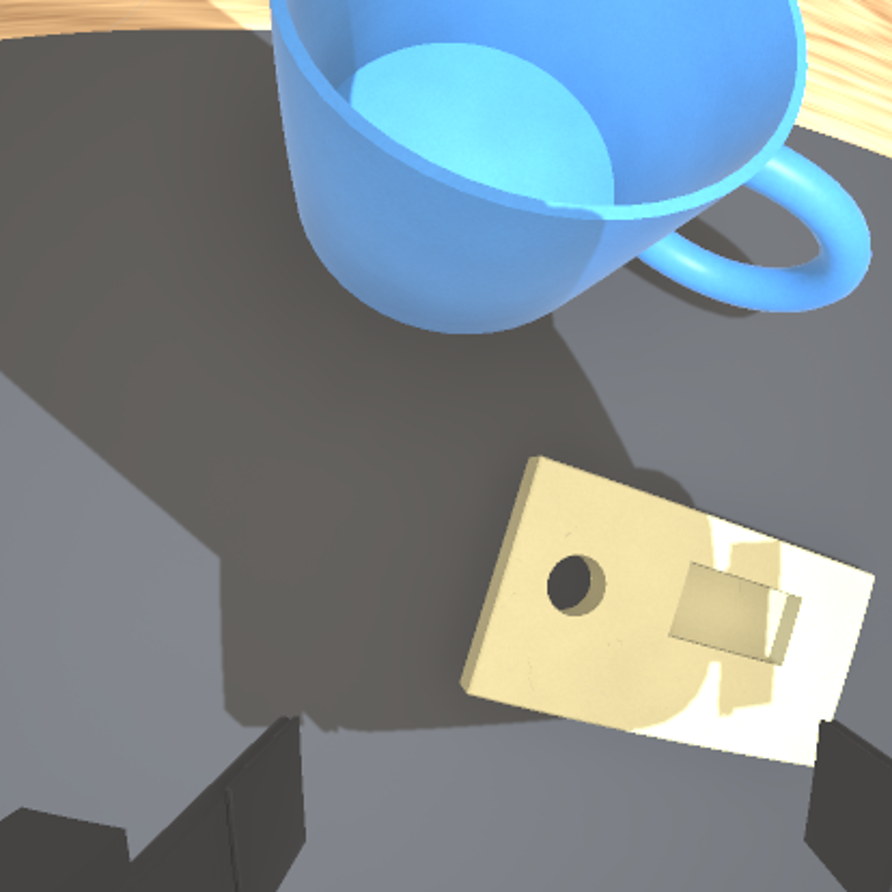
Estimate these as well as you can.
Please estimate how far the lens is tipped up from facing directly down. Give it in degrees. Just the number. 9
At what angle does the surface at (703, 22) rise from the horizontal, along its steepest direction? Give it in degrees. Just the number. 89
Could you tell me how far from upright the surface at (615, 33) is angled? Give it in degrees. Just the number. 1
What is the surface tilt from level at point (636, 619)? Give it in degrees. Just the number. 0
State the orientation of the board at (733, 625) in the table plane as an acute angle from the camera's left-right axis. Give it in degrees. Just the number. 18
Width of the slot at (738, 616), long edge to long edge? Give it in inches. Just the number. 0.7
